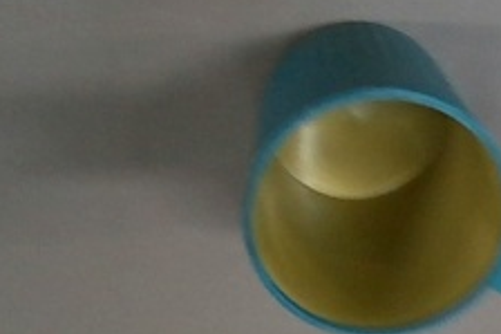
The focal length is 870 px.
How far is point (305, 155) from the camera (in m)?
0.36
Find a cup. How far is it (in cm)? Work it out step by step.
Pixel: (385, 218)
Edges: (294, 46), (435, 321)
Size in pixels = sqrt((435 - 294)**2 + (321 - 46)**2) = 309 px
Real size ~ 11.3 cm
Distance from the camera = focal length * real size / size in pixels = 870 * 11.3 / 309 = 31.8 cm
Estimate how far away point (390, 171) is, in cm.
35.9
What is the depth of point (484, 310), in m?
0.38
